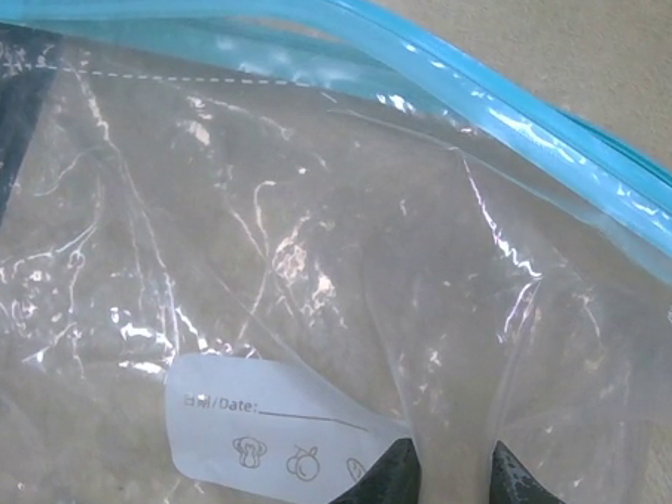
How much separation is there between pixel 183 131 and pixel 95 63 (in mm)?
35

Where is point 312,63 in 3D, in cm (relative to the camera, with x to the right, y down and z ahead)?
(-0.6, -5.7, 20.4)

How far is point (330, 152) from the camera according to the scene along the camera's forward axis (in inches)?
8.06

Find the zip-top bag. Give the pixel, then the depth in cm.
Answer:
(265,250), 20.8 cm

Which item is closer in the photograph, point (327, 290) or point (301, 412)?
point (301, 412)

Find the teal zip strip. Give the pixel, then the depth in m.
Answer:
[488, 94], 0.131 m

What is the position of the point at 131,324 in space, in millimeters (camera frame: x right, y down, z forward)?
(-61, 23, 212)

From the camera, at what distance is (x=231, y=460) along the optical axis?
185 millimetres

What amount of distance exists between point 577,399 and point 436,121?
95 mm

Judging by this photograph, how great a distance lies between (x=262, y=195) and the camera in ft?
0.685

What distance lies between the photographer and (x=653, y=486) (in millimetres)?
180

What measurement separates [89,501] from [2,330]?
5.9 centimetres

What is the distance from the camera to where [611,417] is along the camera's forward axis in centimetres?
18.3

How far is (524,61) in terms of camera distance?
0.198 meters

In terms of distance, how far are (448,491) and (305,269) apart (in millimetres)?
81

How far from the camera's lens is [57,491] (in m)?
0.214

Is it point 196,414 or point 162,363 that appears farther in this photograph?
point 162,363

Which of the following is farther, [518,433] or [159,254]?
[159,254]

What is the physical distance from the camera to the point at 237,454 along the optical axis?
184 millimetres
